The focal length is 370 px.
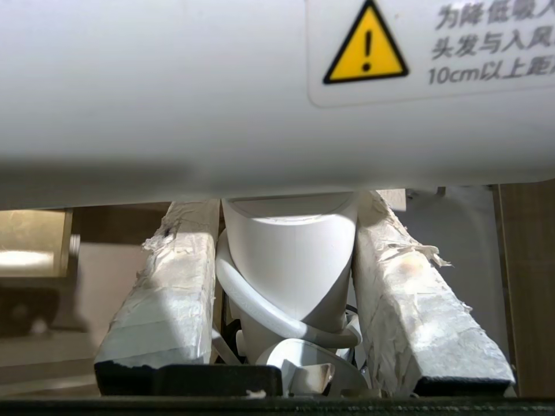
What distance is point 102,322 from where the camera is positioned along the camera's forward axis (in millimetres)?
772

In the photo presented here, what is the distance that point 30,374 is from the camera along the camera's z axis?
671mm

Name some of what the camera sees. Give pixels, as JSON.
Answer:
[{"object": "hair dryer", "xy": [236, 98]}]

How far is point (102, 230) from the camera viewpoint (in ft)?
2.628

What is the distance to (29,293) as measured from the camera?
701 millimetres

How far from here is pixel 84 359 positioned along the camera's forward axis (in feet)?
2.410
